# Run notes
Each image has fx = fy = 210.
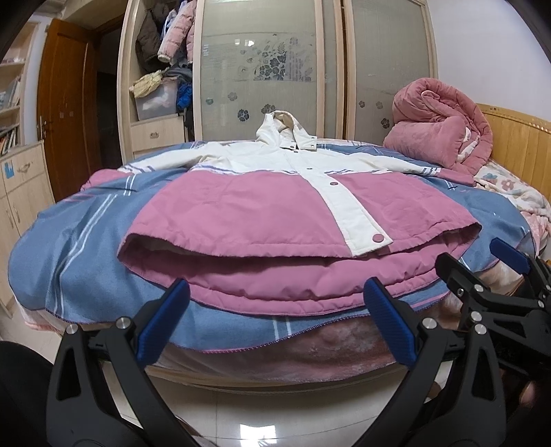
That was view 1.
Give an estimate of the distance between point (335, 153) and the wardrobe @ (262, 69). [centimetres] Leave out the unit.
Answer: 83.2
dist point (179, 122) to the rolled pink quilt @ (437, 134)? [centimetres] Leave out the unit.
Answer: 147.8
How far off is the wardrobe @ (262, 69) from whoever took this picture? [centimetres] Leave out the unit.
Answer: 105.0
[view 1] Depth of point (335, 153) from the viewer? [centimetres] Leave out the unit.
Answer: 67.5
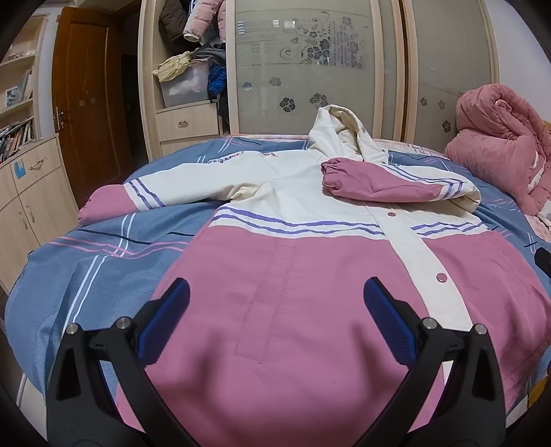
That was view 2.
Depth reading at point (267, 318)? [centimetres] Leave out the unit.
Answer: 15.5
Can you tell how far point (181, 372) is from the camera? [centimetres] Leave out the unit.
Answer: 10.7
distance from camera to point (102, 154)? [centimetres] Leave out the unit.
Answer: 136.1
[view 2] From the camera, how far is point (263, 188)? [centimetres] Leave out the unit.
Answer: 34.1
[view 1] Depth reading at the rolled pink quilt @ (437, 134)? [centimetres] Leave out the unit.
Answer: 70.9
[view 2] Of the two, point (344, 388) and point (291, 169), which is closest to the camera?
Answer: point (344, 388)
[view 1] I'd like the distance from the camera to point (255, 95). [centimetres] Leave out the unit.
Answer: 112.6
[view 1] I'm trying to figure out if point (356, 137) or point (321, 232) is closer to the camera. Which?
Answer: point (321, 232)
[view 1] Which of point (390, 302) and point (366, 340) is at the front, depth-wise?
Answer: point (390, 302)
